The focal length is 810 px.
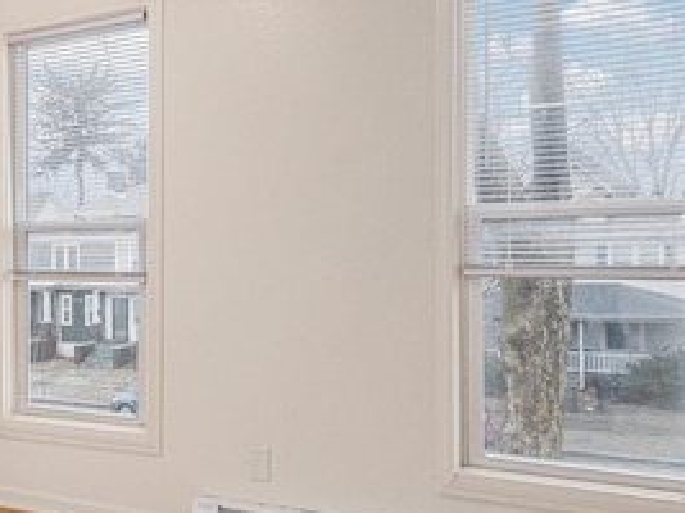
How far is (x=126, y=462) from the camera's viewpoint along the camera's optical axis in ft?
11.0

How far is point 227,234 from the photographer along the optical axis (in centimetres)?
321

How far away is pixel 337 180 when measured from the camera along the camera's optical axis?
10.1 feet

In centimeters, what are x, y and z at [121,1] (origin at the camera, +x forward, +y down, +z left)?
(333, -110, 94)

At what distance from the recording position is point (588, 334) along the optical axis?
2.95 m

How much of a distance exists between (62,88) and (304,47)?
1191 mm

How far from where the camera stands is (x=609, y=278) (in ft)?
9.41

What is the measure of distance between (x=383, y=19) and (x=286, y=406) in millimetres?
1485

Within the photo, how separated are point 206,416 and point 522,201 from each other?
1441mm

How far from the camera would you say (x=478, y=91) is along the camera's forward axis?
2993mm

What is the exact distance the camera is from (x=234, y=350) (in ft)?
10.5

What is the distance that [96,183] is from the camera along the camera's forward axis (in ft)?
11.5

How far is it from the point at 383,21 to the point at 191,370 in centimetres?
154

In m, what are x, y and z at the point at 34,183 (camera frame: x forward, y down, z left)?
(3.58, -0.34, 1.43)

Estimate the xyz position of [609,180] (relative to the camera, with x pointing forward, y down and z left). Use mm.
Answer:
(2880, -246, -826)

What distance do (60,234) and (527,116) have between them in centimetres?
201

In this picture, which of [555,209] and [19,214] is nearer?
[555,209]

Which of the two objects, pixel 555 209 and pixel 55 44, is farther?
pixel 55 44

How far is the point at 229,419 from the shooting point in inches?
127

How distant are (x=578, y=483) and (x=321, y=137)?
1.47 m

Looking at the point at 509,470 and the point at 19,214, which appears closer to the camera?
the point at 509,470
